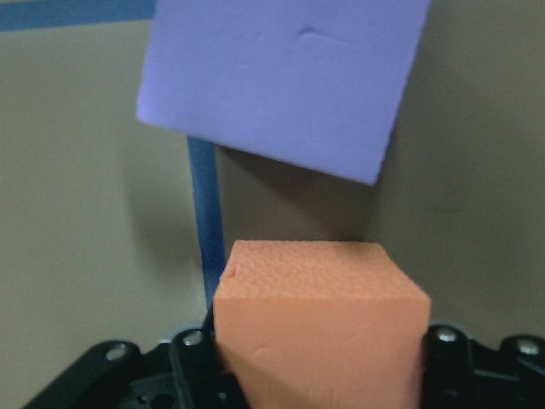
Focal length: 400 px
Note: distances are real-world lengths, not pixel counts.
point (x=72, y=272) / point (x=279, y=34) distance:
13.5 cm.
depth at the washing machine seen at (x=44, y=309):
Not found.
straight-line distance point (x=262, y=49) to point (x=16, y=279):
14.9 cm.
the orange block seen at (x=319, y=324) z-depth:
10.4 cm.
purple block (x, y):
(x=281, y=81)
